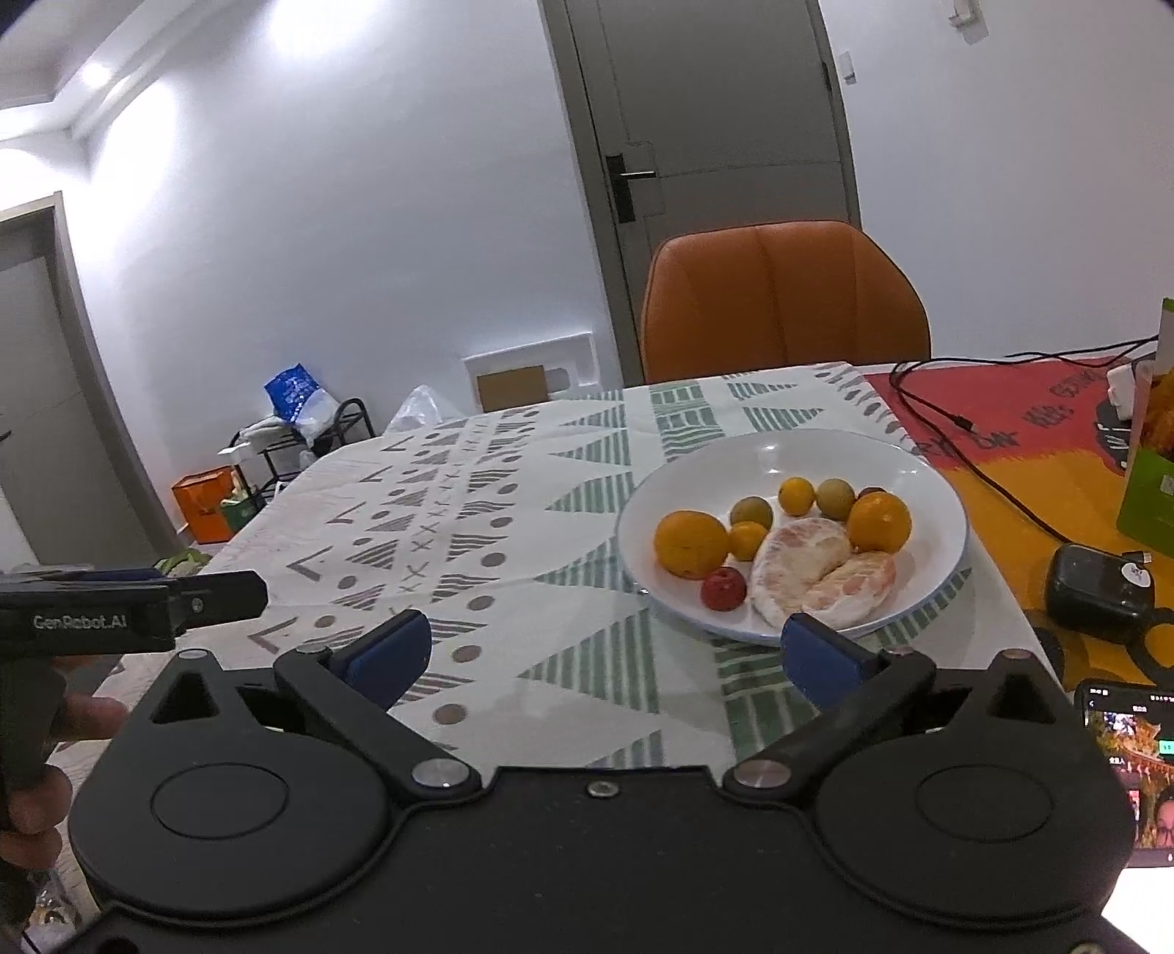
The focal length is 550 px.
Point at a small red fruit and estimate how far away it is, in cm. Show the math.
Position in the image: (723, 589)
Edges: (705, 606), (743, 576)
Apparent span = √((743 - 705)² + (606 - 576)²) = 48 px
Actual span ≈ 2.4 cm
Depth = focal length × actual span / apparent span = 550 × 2.4 / 48 = 27.5 cm
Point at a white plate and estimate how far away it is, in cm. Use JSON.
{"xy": [927, 475], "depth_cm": 27.9}
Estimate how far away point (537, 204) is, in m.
1.498
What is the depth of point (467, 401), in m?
1.808
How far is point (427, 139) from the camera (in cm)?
140.0
